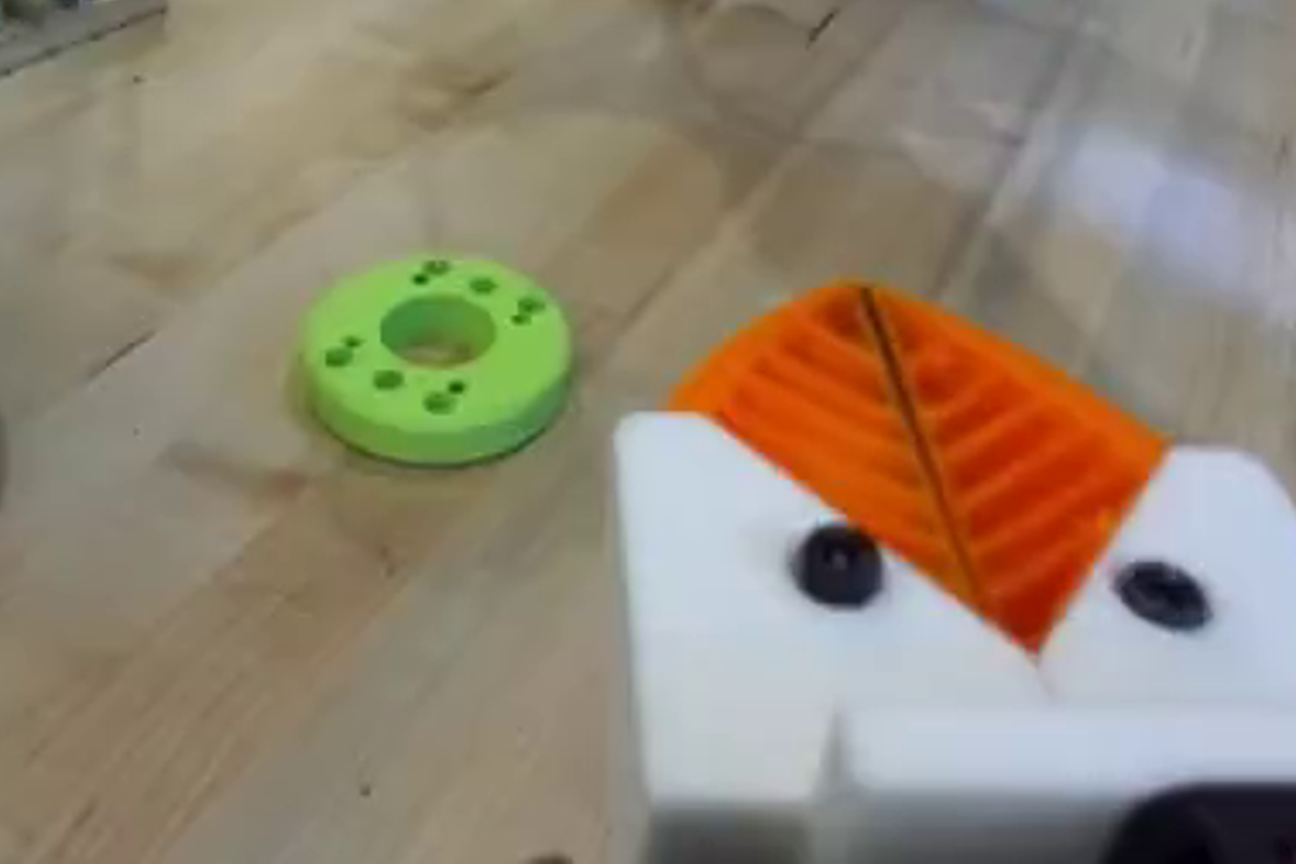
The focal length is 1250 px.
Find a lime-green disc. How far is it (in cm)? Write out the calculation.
Pixel: (440, 334)
Edges: (303, 361), (570, 361)
Span in pixels = 570 - 303 = 267 px
Actual span: about 8.5 cm
Depth = focal length * actual span / span in pixels = 1250 * 8.5 / 267 = 39.8 cm
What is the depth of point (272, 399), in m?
0.407
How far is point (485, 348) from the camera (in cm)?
41.5
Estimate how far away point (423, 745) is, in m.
0.311
